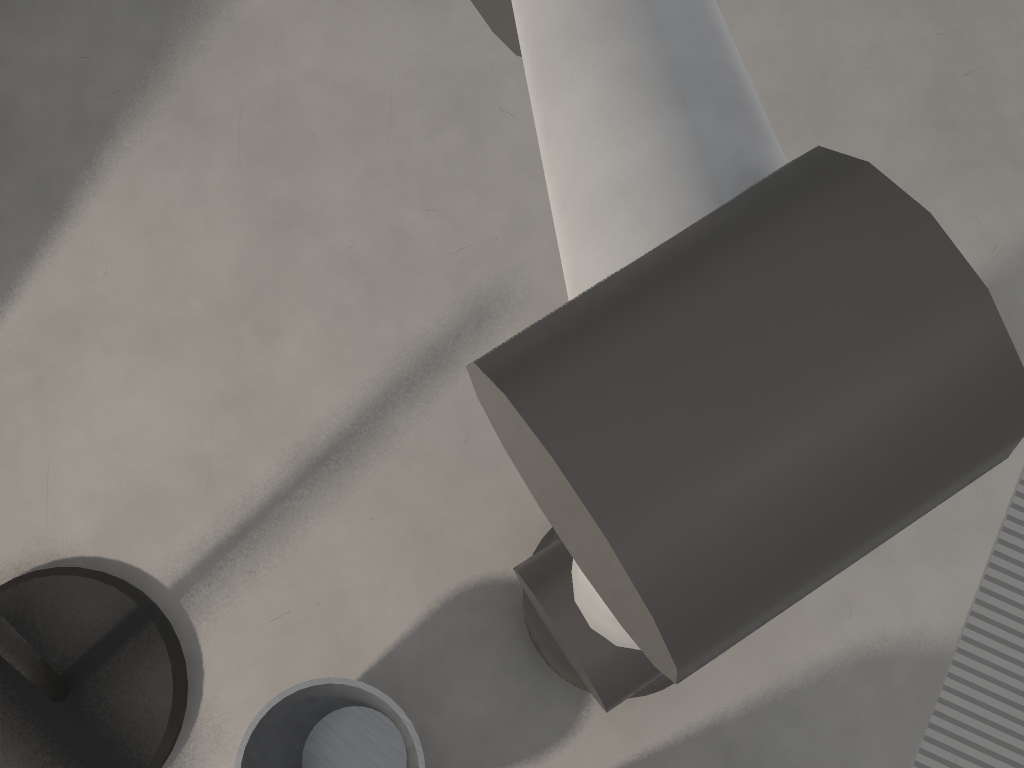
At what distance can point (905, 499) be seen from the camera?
25.4 centimetres

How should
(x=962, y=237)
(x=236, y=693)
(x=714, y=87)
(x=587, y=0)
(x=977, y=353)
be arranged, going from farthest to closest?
(x=962, y=237) → (x=236, y=693) → (x=587, y=0) → (x=714, y=87) → (x=977, y=353)

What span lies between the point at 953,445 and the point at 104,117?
65.8 centimetres

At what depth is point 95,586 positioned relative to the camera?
703mm

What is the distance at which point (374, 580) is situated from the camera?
722 millimetres

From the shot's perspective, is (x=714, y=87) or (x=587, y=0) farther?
(x=587, y=0)

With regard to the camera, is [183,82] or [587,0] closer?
[587,0]

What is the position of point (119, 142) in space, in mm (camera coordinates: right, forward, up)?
(-244, 781, 150)

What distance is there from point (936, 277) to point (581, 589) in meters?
0.291

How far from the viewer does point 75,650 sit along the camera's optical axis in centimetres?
69.6

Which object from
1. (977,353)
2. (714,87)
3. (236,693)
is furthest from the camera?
(236,693)

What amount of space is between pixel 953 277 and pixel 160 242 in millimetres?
606

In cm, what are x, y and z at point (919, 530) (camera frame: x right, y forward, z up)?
(23.7, 73.0, -8.5)

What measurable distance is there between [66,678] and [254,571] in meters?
0.116

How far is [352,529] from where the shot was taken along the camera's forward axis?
0.729 meters

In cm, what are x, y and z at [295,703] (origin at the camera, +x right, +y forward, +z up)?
(-10.9, 63.2, -16.1)

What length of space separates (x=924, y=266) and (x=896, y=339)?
0.016m

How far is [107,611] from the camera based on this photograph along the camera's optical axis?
700 mm

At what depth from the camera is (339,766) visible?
0.696 meters

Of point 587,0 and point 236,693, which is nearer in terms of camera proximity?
point 587,0

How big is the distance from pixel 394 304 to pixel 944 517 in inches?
13.67

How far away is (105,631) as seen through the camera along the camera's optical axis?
0.698 m

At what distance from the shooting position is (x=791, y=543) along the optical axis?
244 millimetres
